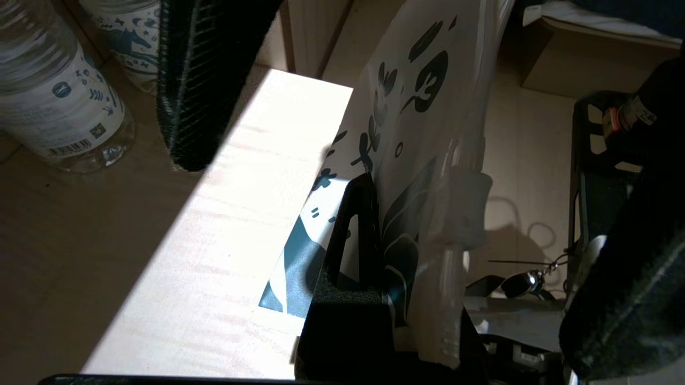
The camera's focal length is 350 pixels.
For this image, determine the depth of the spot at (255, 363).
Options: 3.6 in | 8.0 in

8.0 in

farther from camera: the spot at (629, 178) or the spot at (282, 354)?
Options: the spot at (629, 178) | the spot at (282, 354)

the spot at (629, 178)

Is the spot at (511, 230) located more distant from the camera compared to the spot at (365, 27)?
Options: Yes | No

No

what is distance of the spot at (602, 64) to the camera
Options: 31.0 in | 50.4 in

50.4 in

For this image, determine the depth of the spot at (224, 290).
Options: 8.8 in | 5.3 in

8.8 in

